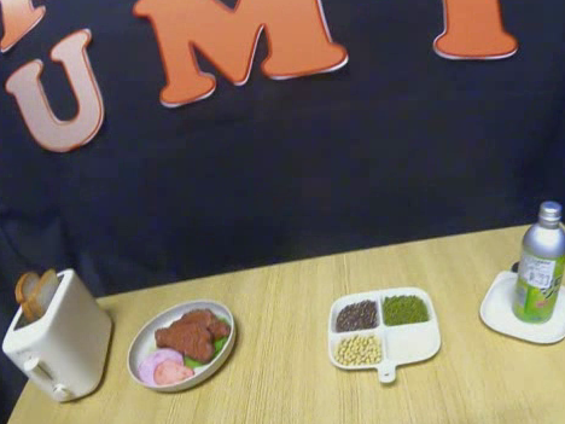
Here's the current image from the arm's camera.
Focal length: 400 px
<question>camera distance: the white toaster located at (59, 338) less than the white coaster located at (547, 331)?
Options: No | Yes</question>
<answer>No</answer>
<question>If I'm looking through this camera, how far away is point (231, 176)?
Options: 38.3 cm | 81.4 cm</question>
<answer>81.4 cm</answer>
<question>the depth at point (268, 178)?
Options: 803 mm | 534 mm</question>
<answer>803 mm</answer>
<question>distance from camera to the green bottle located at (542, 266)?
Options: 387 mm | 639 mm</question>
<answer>387 mm</answer>
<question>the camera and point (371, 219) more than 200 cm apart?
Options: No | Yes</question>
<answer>No</answer>
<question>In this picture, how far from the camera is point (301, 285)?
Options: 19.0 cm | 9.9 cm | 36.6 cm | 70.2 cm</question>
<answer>70.2 cm</answer>
